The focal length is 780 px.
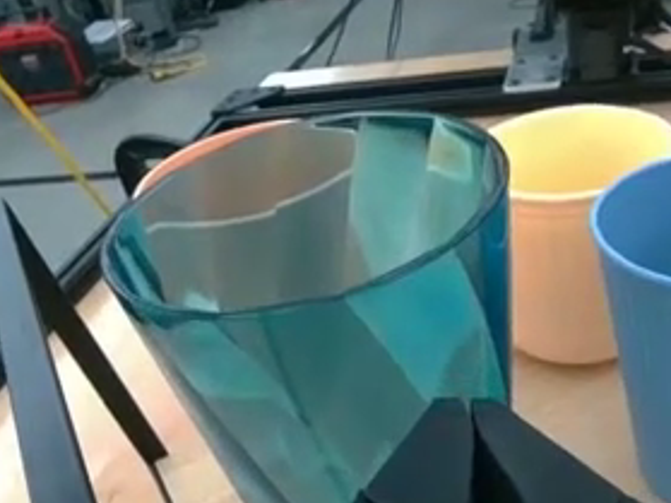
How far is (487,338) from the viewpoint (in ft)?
0.523

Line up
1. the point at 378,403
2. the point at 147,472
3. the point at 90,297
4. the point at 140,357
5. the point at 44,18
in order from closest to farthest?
the point at 378,403 < the point at 147,472 < the point at 140,357 < the point at 90,297 < the point at 44,18

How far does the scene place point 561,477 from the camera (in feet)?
0.249

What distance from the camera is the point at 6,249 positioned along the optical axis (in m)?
0.243

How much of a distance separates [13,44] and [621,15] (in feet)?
13.352

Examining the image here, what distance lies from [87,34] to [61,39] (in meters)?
0.240

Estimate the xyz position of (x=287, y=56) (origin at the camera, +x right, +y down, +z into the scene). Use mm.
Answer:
(-238, -1004, 4149)

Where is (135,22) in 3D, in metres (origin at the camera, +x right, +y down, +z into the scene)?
(-1.154, -1.329, 4.757)

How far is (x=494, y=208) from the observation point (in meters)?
0.151

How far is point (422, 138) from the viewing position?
195 millimetres

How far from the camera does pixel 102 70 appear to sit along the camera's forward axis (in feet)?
14.420

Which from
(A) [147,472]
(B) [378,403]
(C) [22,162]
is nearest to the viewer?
(B) [378,403]

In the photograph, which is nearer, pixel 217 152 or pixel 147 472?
pixel 217 152

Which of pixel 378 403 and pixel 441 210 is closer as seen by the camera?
pixel 378 403

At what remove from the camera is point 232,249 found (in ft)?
0.668

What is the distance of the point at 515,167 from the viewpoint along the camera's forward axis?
35.0 centimetres

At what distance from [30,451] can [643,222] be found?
196 millimetres

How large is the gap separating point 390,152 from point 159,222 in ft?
0.198

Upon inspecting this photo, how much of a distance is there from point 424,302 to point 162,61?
4.608 m

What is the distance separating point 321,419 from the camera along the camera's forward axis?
0.152m

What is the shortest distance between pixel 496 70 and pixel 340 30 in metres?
3.493

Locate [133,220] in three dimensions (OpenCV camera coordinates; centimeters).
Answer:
(-4.6, -0.7, 18.5)

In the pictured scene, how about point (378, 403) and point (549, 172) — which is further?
point (549, 172)
